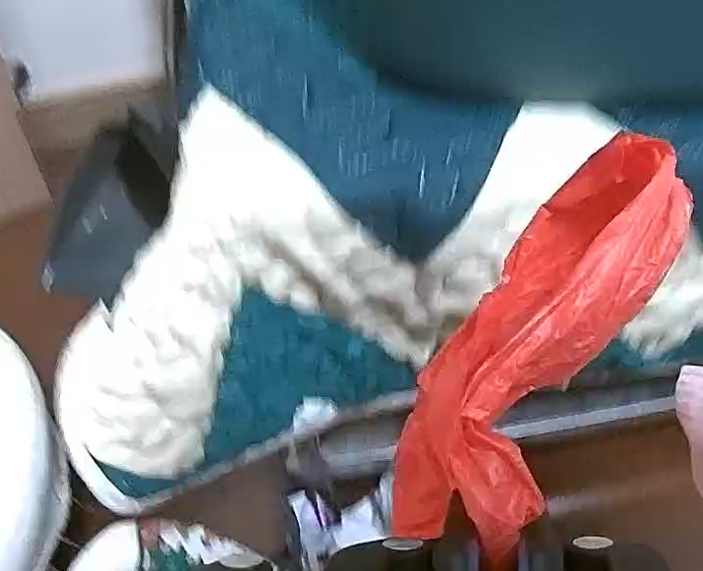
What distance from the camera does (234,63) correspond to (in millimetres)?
331

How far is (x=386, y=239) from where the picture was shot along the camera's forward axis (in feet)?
0.98

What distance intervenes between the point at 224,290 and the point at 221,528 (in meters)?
0.36

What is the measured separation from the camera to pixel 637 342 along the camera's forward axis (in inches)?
15.27

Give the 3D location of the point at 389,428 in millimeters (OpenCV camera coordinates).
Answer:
(26, 103, 524)

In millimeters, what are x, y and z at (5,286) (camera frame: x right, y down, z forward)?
(-387, -4, 754)

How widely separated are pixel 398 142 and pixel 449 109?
0.094 feet

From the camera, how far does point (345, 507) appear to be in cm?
59.1

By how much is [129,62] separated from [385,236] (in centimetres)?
62.3

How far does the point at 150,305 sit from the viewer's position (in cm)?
30.3

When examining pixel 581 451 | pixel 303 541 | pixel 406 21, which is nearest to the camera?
pixel 406 21

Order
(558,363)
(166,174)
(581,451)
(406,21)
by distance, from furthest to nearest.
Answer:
(166,174), (581,451), (406,21), (558,363)

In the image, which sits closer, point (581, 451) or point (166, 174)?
point (581, 451)

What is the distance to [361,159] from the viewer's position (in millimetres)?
290

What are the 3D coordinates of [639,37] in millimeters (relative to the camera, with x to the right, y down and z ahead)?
(112, -102, 268)

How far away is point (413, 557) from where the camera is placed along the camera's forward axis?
100 millimetres

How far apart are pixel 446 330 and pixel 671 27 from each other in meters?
0.18

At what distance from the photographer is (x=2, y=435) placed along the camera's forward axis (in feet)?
1.52

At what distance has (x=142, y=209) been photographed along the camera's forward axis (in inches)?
30.03

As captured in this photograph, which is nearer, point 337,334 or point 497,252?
point 497,252

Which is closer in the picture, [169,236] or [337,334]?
[169,236]

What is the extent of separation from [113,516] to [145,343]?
366mm

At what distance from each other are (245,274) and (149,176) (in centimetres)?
48.7
